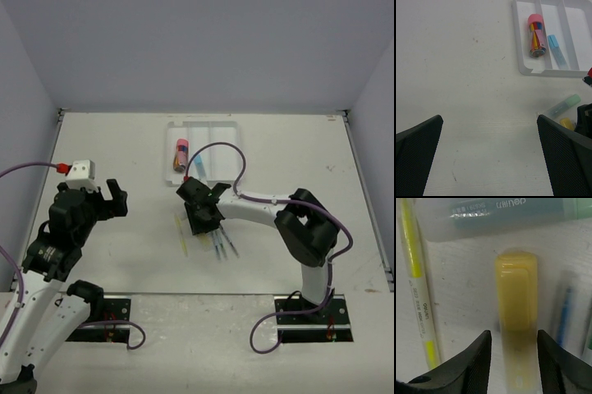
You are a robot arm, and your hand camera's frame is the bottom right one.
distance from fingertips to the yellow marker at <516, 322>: 1.6 centimeters
